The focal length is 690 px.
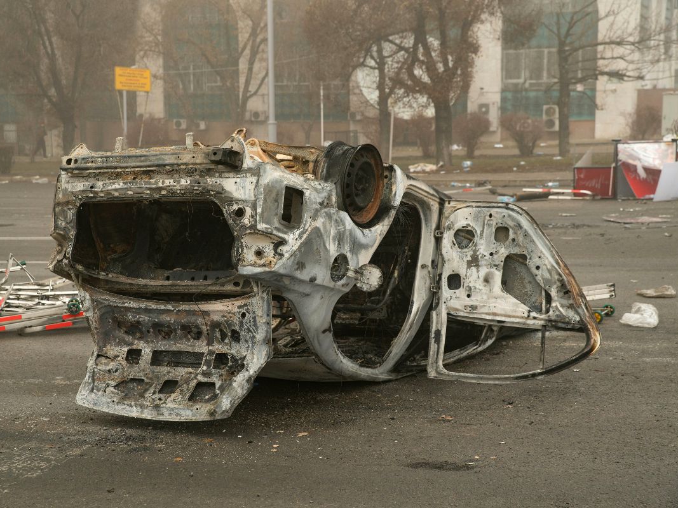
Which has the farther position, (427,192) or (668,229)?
(668,229)

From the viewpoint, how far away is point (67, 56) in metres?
34.4

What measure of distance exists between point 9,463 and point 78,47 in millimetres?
32793

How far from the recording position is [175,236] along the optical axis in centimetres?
495

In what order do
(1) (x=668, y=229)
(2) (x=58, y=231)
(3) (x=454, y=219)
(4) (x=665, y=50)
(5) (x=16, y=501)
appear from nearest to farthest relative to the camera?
(5) (x=16, y=501) < (2) (x=58, y=231) < (3) (x=454, y=219) < (1) (x=668, y=229) < (4) (x=665, y=50)

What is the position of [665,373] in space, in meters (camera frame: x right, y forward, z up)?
(2.33, 4.99, -0.85)

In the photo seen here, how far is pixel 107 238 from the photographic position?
175 inches

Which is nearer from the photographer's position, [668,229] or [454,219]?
[454,219]

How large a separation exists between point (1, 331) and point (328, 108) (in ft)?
126

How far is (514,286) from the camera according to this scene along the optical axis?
15.2ft

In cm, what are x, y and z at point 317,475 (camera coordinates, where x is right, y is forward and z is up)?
(-11, 345, -110)

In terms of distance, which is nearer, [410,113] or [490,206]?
[490,206]

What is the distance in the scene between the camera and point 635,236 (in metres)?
11.4

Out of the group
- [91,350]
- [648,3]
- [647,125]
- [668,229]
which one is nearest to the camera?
[91,350]

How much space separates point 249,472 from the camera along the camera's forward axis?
3.49m

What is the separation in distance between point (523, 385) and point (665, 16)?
168ft

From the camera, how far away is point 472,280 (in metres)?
4.65

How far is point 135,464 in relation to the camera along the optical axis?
3595 mm

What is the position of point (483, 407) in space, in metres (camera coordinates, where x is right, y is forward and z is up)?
(0.91, 4.40, -0.97)

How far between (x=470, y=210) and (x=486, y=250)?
0.29m

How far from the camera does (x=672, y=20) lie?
43.5 meters

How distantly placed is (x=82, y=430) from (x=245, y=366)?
1087 millimetres

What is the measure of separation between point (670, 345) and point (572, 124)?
45.9 metres
